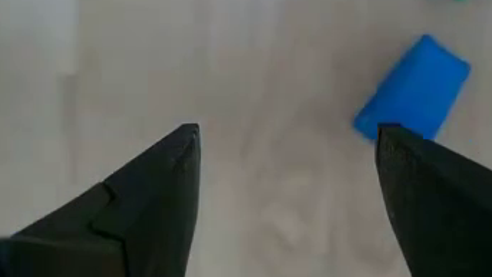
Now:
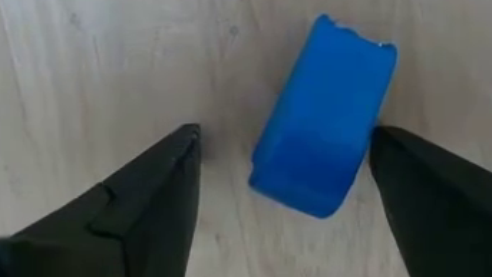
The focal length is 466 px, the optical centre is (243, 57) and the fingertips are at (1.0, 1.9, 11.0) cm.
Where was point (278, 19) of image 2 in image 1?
[394, 33]
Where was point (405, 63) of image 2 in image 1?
[469, 82]
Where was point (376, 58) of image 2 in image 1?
[456, 69]
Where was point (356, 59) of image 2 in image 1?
[442, 68]
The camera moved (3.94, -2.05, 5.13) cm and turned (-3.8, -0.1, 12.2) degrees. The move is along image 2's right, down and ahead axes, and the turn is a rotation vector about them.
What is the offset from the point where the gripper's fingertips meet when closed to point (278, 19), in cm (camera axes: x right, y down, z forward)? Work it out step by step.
Match in image 1: (394, 33)
Lens distortion: small
With the camera's turn undone = (394, 33) rotated by (3.8, 0.1, -12.2) degrees = (384, -30)
Disparity in x = 384 - 278 = 106 px
Pixels from centre = 384 - 243 = 141 px
Depth = (focal length * move right - pixels from centre * move ahead) / disparity = (466 * 3.94 - 141 * 5.13) / 106 = (1836.04 - 723.33) / 106 = 1112.71 / 106 = 10.5 cm
Right of the camera = (x - centre x) * depth / focal length = (278 - 243) * 10.5 / 466 = 0.8 cm
Down from the camera = (y - centre y) * depth / focal length = (19 - 57) * 10.5 / 466 = -0.9 cm
Offset = (right, down, depth) - fingertips = (0.8, -0.9, 10.5) - (1.0, 1.9, 11.0) = (-0.2, -2.8, -0.5) cm
Between the fingers? no
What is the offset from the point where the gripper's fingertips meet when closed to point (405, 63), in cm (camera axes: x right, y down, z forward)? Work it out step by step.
Match in image 1: (469, 82)
Lens distortion: small
With the camera's turn undone = (469, 82) rotated by (3.8, 0.1, -12.2) degrees = (467, 3)
Disparity in x = 467 - 405 = 62 px
Pixels from centre = 467 - 243 = 224 px
Depth = (focal length * move right - pixels from centre * move ahead) / disparity = (466 * 3.94 - 224 * 5.13) / 62 = (1836.04 - 1149.12) / 62 = 686.92 / 62 = 11.1 cm
Right of the camera = (x - centre x) * depth / focal length = (405 - 243) * 11.1 / 466 = 3.9 cm
Down from the camera = (y - centre y) * depth / focal length = (63 - 57) * 11.1 / 466 = 0.1 cm
Offset = (right, down, depth) - fingertips = (3.9, 0.1, 11.1) - (1.0, 1.9, 11.0) = (2.9, -1.8, 0.1) cm
Between the fingers? maybe
